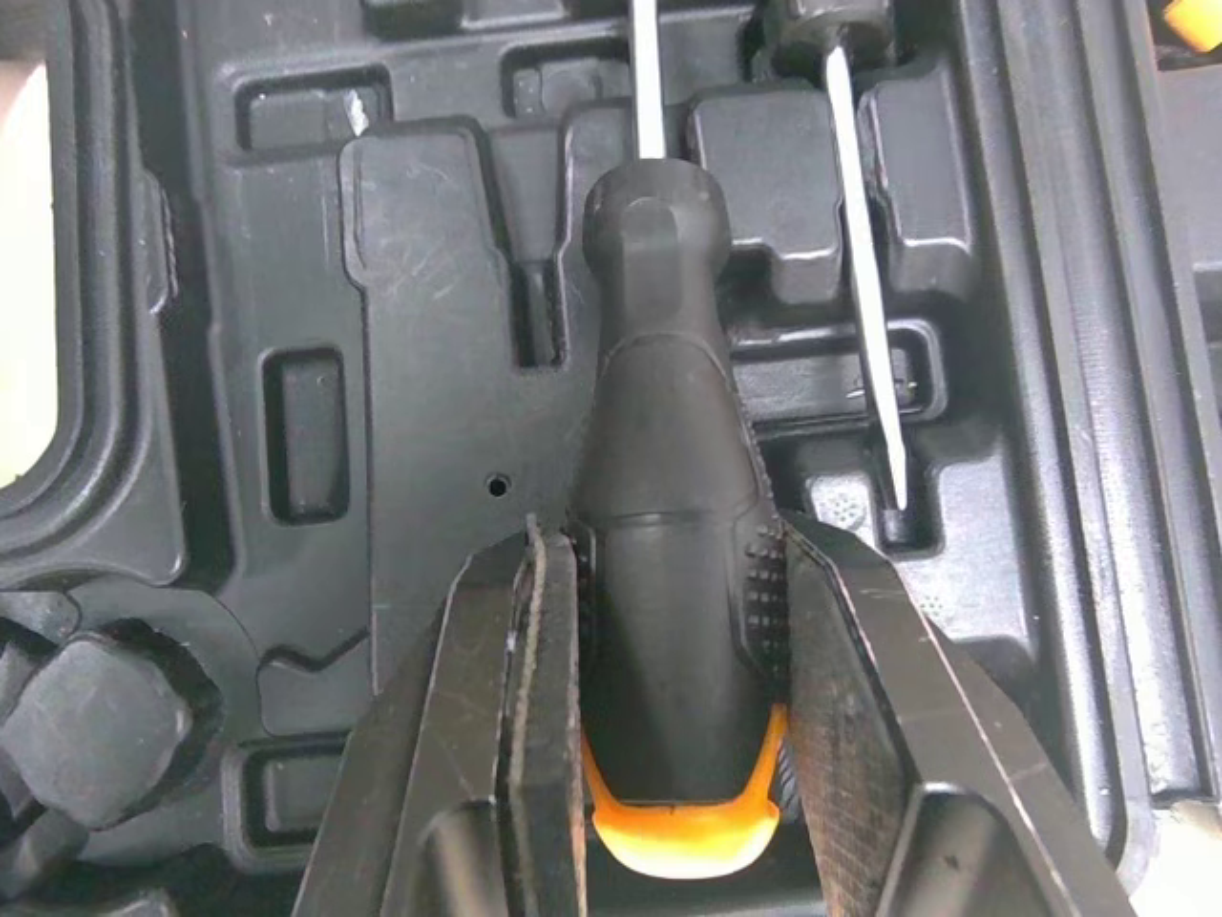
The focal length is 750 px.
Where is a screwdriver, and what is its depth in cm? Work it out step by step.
Location: (673, 514)
Endpoints: (585, 444), (753, 434)
Apparent size = sqrt((753 - 585)^2 + (444 - 434)^2) = 168 px
Real size: about 1.9 cm
Distance from the camera = focal length * real size / apparent size = 750 * 1.9 / 168 = 8.5 cm
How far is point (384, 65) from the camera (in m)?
0.130
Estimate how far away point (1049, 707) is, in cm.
10.5
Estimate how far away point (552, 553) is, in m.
0.079
